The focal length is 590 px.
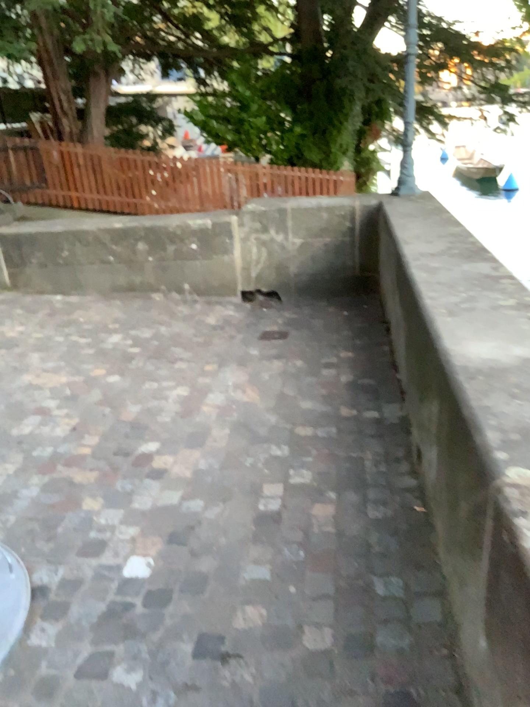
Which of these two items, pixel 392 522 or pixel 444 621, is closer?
pixel 444 621

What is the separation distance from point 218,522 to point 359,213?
3.36m

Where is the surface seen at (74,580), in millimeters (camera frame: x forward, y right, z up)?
(2002, -637, -788)

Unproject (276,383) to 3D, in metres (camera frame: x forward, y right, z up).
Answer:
(3.43, 0.07, -0.22)

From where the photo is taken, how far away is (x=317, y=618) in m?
1.77

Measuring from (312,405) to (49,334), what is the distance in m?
2.23

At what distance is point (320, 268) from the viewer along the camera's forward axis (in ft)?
16.3

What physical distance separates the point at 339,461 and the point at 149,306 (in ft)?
9.29

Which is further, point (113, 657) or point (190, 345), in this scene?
point (190, 345)

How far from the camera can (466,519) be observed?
65.8 inches

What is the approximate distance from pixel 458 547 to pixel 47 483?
1.74 metres

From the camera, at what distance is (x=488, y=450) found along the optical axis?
1316mm

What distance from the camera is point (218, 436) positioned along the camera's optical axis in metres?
2.90

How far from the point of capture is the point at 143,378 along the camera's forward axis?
3596mm

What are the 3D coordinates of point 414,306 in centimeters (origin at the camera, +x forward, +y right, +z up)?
(235, 59, 15)

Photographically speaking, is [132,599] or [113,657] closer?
[113,657]

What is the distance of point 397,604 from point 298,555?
38cm

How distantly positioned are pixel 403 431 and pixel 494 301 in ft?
2.74

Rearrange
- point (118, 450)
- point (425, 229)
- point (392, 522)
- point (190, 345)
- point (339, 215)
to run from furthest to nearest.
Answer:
point (339, 215), point (190, 345), point (425, 229), point (118, 450), point (392, 522)

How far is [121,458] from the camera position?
275 centimetres

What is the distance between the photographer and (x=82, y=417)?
10.4 feet

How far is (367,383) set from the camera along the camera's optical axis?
3363mm

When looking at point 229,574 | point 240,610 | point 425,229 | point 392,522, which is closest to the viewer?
point 240,610
